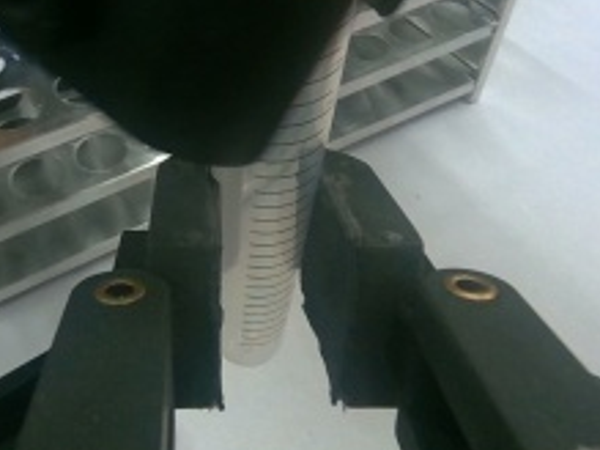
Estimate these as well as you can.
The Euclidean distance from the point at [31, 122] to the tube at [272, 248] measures 0.109 meters.
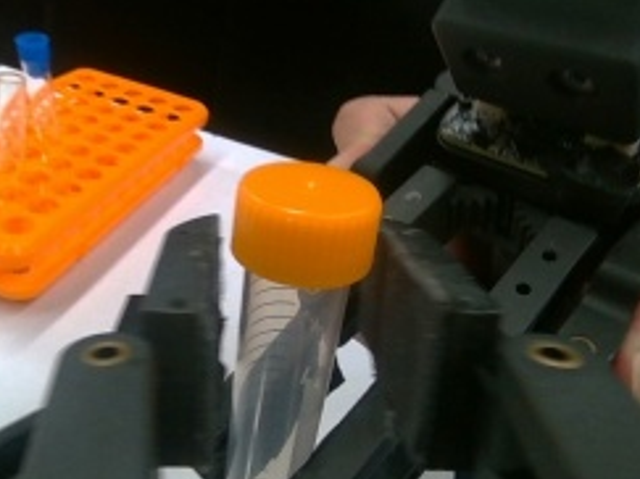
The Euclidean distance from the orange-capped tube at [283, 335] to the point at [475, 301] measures 0.025 meters.
